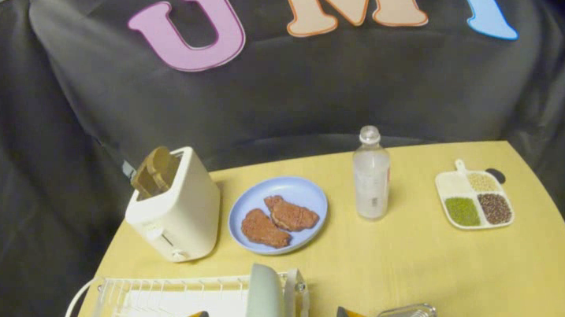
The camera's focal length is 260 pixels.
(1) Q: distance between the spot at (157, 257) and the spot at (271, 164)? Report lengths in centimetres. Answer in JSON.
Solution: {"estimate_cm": 39.3}
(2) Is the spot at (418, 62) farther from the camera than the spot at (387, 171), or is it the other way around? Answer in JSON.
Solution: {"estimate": "spot at (418, 62)"}
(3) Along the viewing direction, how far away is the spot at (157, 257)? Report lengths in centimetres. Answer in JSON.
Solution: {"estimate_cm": 50.4}
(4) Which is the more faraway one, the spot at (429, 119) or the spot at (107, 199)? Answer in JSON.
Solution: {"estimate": "spot at (107, 199)"}
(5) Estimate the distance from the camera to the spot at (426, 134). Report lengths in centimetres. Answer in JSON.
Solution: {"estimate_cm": 66.6}
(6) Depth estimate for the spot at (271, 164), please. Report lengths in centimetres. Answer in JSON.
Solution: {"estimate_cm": 68.0}
